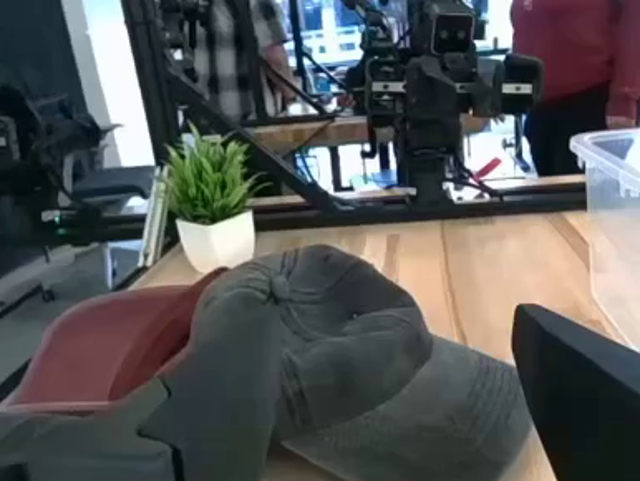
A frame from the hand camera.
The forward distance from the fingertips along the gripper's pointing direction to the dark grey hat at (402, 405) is 170 mm.
